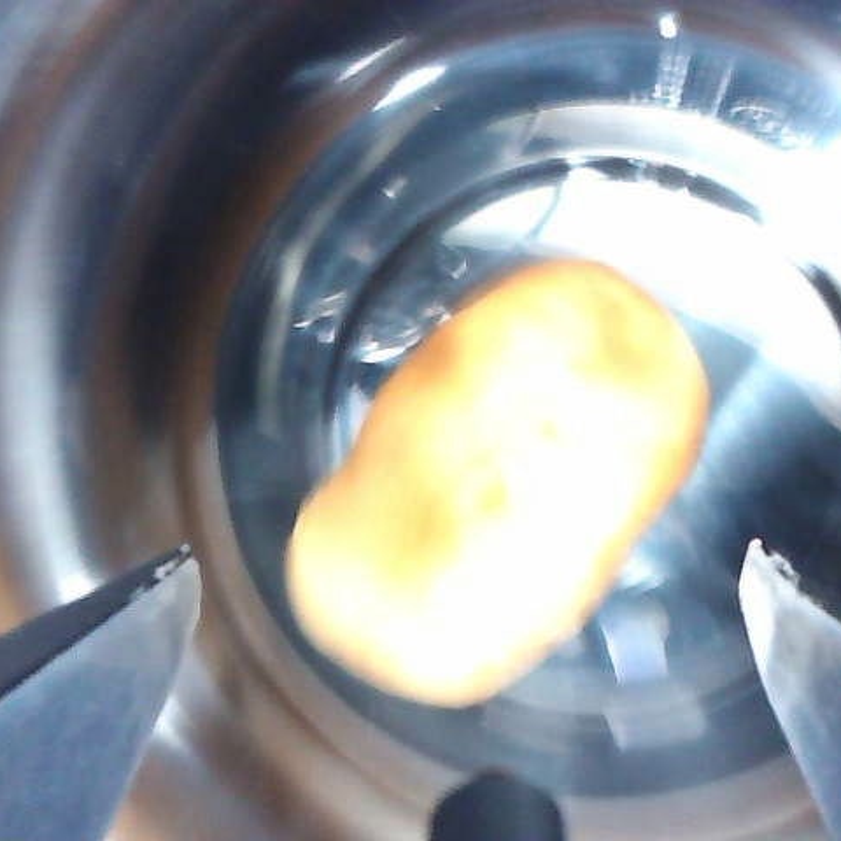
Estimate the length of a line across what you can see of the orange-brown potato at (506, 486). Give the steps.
True span ≈ 5.4 cm
Edge pixels: (375, 396), (622, 566)
Apparent span = sqrt((622 - 375)^2 + (566 - 396)^2) = 300 px
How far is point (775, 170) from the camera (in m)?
0.173
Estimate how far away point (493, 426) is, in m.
0.129
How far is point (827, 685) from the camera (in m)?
0.091
